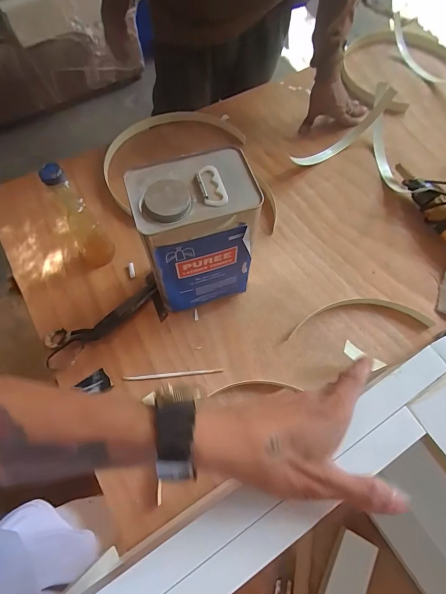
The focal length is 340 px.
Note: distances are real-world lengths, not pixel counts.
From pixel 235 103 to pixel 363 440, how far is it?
768 millimetres

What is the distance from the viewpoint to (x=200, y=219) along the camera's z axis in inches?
16.04

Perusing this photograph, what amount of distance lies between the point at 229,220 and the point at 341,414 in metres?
0.266

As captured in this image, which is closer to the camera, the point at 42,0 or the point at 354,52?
the point at 354,52

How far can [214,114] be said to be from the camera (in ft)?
2.584

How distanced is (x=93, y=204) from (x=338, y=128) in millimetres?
581

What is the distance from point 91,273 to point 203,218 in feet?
1.047

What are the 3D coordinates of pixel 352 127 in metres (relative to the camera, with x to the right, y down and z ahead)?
(0.299, -0.393, 0.790)

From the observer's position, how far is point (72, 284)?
621mm

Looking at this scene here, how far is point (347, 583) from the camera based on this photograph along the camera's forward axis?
1.432 feet

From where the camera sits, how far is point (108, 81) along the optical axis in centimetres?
181.8

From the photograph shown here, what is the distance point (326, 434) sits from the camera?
21.8 centimetres

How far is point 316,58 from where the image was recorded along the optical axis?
2.263 ft

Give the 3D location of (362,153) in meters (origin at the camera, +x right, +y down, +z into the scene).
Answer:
(0.305, -0.313, 0.746)

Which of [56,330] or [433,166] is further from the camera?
[433,166]

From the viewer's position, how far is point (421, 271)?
25.22 inches

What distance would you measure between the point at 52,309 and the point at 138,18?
1594mm

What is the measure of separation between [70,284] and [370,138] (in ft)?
2.297

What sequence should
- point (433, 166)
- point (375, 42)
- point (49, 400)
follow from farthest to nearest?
point (375, 42) > point (433, 166) > point (49, 400)

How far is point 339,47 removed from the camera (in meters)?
0.682

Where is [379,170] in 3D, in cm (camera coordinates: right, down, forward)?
(33.3, -27.0, 72.7)

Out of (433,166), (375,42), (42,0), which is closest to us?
(433,166)

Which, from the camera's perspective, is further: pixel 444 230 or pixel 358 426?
pixel 444 230
